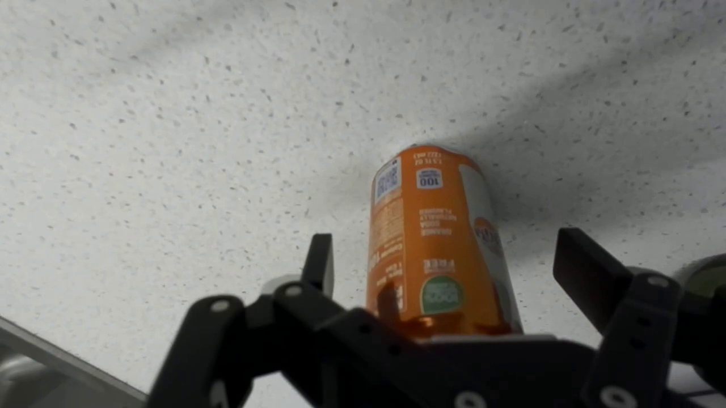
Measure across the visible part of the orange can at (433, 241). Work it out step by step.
Actual size ≈ 5.2 cm
Edge pixels: (369, 245), (499, 237)
Apparent size = √((499 − 369)² + (245 − 237)²) = 130 px
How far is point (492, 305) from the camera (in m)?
0.14
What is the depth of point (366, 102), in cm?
18.6
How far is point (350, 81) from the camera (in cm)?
18.0
